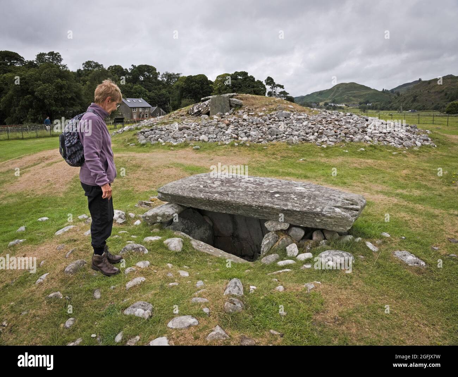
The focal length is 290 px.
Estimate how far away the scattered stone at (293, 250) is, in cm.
578.5
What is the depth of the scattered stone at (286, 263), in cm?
544.9
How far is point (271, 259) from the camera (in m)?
5.684
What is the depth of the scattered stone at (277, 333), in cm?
349.8
